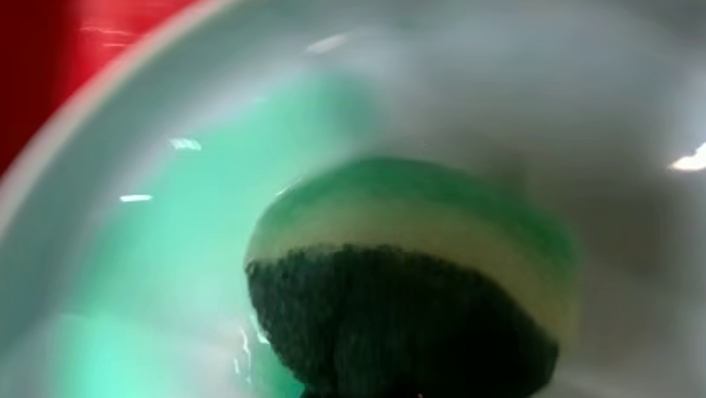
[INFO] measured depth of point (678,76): 3.7in.
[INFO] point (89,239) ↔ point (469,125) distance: 2.6in.
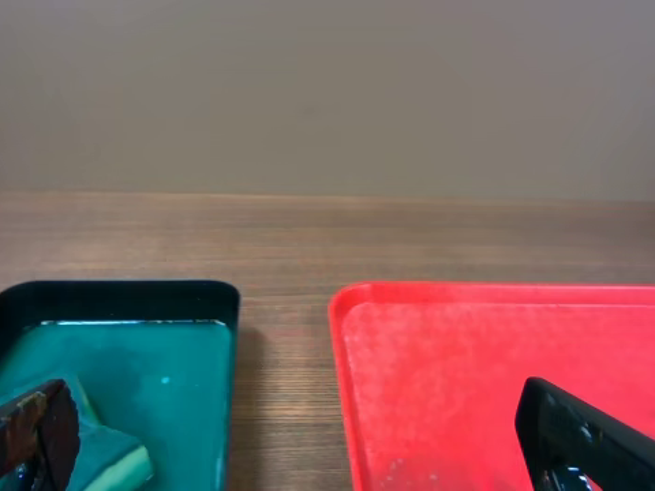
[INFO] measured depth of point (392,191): 24.7in.
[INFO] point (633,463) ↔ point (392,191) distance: 22.6in.
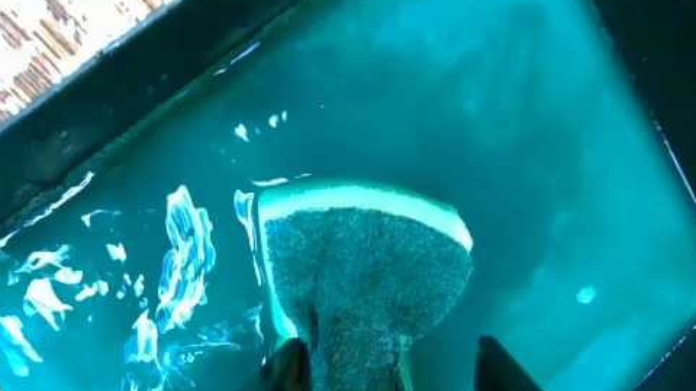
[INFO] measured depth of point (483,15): 5.2in.
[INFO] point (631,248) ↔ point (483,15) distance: 3.7in.
